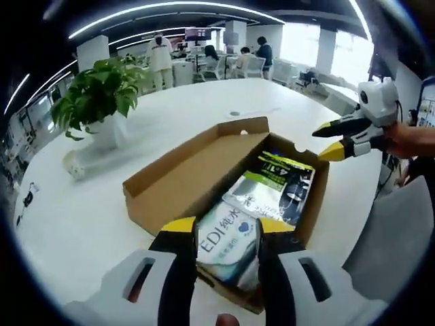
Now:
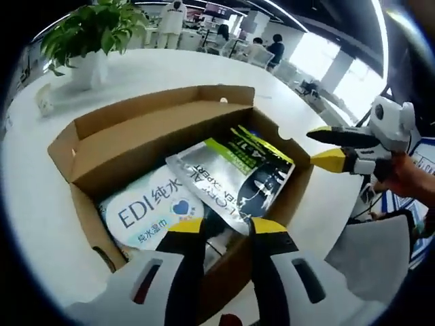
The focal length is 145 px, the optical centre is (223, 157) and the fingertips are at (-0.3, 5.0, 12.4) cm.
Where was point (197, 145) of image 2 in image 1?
[239, 180]
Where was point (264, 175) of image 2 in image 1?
[293, 186]
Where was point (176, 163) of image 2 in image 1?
[230, 197]
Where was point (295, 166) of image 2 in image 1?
[315, 170]
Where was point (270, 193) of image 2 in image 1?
[300, 199]
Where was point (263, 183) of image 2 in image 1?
[293, 192]
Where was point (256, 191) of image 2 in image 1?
[290, 201]
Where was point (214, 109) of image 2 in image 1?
[240, 144]
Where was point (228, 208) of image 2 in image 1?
[274, 218]
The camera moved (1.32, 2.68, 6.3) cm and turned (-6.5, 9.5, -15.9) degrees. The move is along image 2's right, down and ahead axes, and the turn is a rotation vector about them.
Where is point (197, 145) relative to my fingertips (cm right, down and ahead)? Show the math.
Same point in image 1: (239, 180)
Lens distortion: small
Corrected for the turn = (239, 180) rotated by (6.5, -9.5, 15.9) degrees = (211, 164)
Disparity in y = 164 - 145 = 19 px
Pixels from centre = 164 - 157 = 7 px
Depth = (focal length * move down - pixels from centre * move ahead) / disparity = (145 * 2.68 - 7 * 6.3) / 19 = (388.6 - 44.1) / 19 = 344.5 / 19 = 18.1 cm
Right of the camera = (x - centre x) * depth / focal length = (197 - 223) * 18.1 / 145 = -3.2 cm
Down from the camera = (y - centre y) * depth / focal length = (145 - 157) * 18.1 / 145 = -1.5 cm
Offset = (right, down, depth) - fingertips = (-3.2, -1.5, 18.1) - (-0.3, 5.0, 12.4) = (-2.9, -6.5, 5.7) cm
Is that point where the fingertips would close? no
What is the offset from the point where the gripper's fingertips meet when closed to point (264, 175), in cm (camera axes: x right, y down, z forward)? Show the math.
Same point in image 1: (293, 186)
Lens distortion: small
Corrected for the turn = (293, 186) rotated by (6.5, -9.5, 15.9) degrees = (257, 182)
Disparity in x = 257 - 264 = -7 px, too small to triangulate
Depth ~ 18.3 cm
Right of the camera ~ 5.4 cm
Down from the camera ~ 2.3 cm
Offset = (right, down, depth) - fingertips = (5.4, 2.3, 18.3) - (-0.3, 5.0, 12.4) = (5.7, -2.7, 5.9) cm
Is that point where the fingertips would close? no
